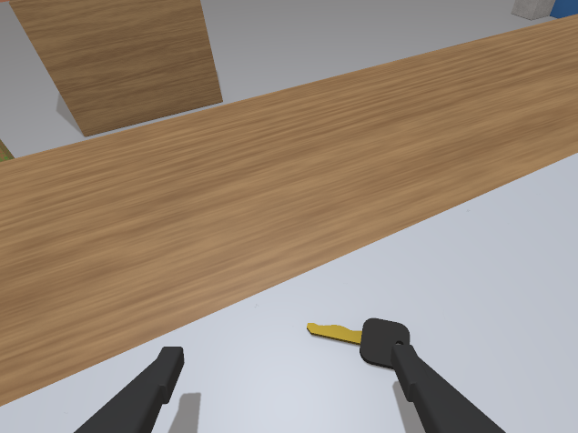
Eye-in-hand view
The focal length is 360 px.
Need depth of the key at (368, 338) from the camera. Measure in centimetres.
18.1 cm
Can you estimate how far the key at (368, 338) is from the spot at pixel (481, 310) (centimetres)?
6.5 cm
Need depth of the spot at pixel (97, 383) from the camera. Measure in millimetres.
179 mm
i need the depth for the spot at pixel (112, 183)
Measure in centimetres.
29.3 cm
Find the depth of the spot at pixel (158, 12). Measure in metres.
1.324 m
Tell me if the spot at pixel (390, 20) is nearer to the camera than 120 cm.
No
